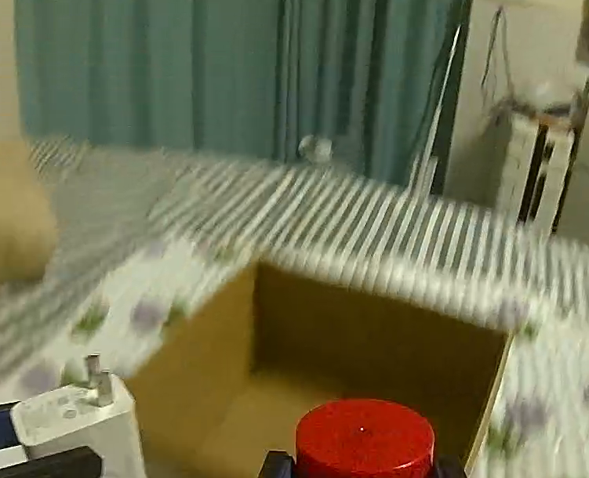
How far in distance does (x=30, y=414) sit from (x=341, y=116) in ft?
8.007

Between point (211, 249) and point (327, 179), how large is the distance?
24.2 cm

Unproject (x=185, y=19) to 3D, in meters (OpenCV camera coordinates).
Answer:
(-0.410, -0.810, 1.607)

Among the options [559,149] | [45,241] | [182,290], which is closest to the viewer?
[45,241]

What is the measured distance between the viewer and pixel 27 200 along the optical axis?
415 millimetres

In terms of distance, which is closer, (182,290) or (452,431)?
(452,431)

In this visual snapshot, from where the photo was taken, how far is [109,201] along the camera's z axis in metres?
0.656

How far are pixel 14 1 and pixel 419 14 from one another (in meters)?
1.802

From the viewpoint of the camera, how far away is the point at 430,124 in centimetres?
225.5

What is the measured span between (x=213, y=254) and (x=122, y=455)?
17.28 inches

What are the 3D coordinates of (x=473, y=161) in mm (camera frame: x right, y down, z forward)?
(847, -400, 2228)

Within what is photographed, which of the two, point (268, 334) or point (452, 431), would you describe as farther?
point (268, 334)

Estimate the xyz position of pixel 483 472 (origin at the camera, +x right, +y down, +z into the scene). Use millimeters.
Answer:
(146, 180, 325)

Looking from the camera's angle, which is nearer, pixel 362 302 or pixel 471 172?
pixel 362 302

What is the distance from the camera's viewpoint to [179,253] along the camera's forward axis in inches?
23.43

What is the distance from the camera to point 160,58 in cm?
155.1

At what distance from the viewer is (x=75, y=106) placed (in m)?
1.287

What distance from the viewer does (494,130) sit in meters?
2.130

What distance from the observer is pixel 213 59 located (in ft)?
6.118

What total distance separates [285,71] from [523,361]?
7.345 feet

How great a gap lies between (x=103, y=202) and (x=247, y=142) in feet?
5.580

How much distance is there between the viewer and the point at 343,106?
96.41 inches

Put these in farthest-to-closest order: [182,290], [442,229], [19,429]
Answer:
[442,229] > [182,290] > [19,429]
